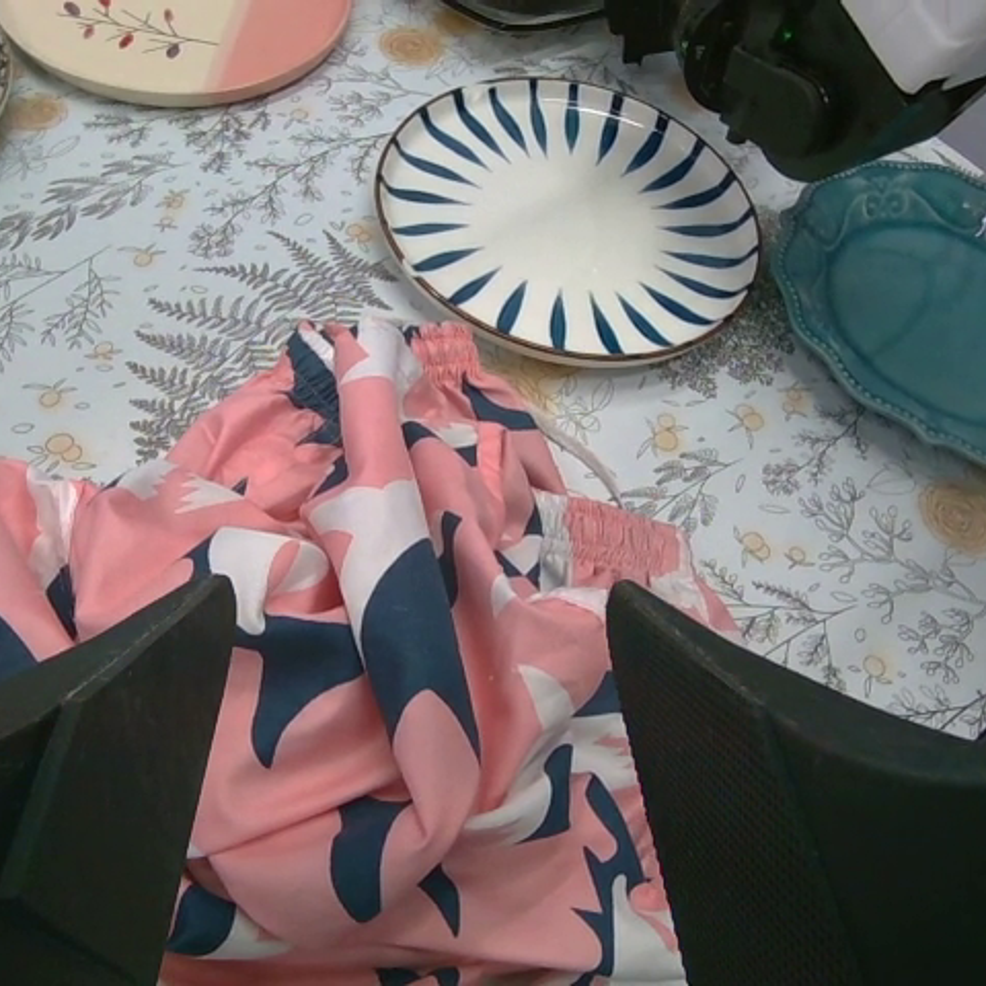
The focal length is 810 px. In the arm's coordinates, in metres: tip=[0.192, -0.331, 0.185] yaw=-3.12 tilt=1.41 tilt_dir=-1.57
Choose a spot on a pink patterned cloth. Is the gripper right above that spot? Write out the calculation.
Pink patterned cloth: at (422, 812)
Where the gripper would land: (381, 692)
Offset right in the image ≈ 0.009 m
Offset up in the image ≈ -0.029 m
Image right, in the arm's axes = (cos(yaw), sin(yaw)) = (cos(-3.12), sin(-3.12)) = (-1.000, -0.022)
Image up, in the arm's axes = (-sin(yaw), cos(yaw)) = (0.022, -1.000)
Move = offset right × image right + offset up × image up = 0.009 × (-1.000, -0.022) + (-0.029) × (0.022, -1.000) = (-0.010, 0.029) m
New position = tip + move = (0.192, -0.331) + (-0.010, 0.029) = (0.182, -0.302) m
Length of the move = √((-0.010)² + 0.029²) = 0.031 m
Lined up (within 0.02 m)? 0.031 ≥ 0.02, so no
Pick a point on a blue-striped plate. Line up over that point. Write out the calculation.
Blue-striped plate: at (557, 210)
Where the gripper would land: (381, 692)
Offset right in the image ≈ 0.093 m
Offset up in the image ≈ 0.291 m
Image right, in the arm's axes = (cos(yaw), sin(yaw)) = (cos(-3.12), sin(-3.12)) = (-1.000, -0.022)
Image up, in the arm's axes = (-sin(yaw), cos(yaw)) = (0.022, -1.000)
Move = offset right × image right + offset up × image up = 0.093 × (-1.000, -0.022) + 0.291 × (0.022, -1.000) = (-0.087, -0.293) m
New position = tip + move = (0.192, -0.331) + (-0.087, -0.293) = (0.105, -0.624) m
Length of the move = √((-0.087)² + (-0.293)²) = 0.306 m
Lined up before moving (within 0.02 m)? 0.306 ≥ 0.02, so no
